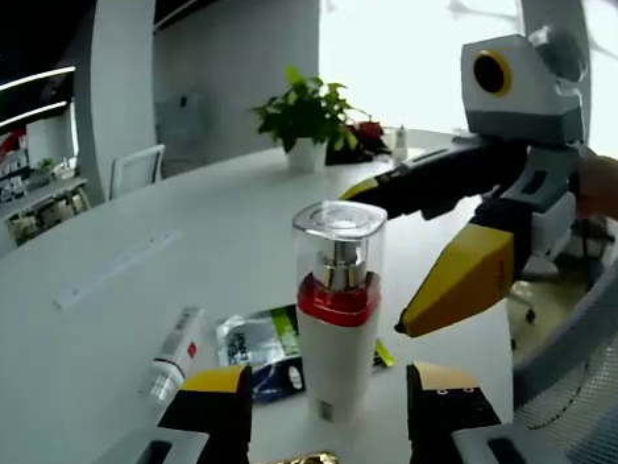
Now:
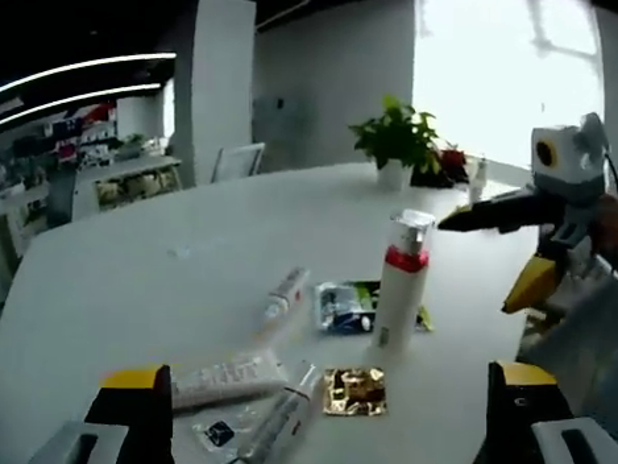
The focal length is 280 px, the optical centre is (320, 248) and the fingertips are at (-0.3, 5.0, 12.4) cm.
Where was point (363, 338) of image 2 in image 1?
[294, 404]
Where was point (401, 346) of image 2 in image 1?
[353, 407]
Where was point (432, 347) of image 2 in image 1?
[394, 390]
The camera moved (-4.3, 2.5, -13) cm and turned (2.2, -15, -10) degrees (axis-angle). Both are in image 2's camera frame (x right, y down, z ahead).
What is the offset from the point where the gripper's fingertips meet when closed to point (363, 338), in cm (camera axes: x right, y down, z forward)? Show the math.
Same point in image 1: (294, 404)
Lens distortion: too large to triangulate
Depth ~ 33.6 cm
Right of the camera ~ 5.3 cm
Down from the camera ~ 11.3 cm
Offset = (right, down, depth) - fingertips = (5.3, 11.3, 33.6) - (-0.3, 5.0, 12.4) = (5.6, 6.3, 21.2) cm
Is that point where the fingertips would close? no
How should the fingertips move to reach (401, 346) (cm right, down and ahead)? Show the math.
Same point in image 1: (353, 407)
Lens distortion: too large to triangulate
Depth ~ 29.3 cm
Right of the camera ~ 9.1 cm
Down from the camera ~ 11.0 cm
Offset = (right, down, depth) - fingertips = (9.1, 11.0, 29.3) - (-0.3, 5.0, 12.4) = (9.4, 6.0, 16.9) cm
Is that point where the fingertips would close? no
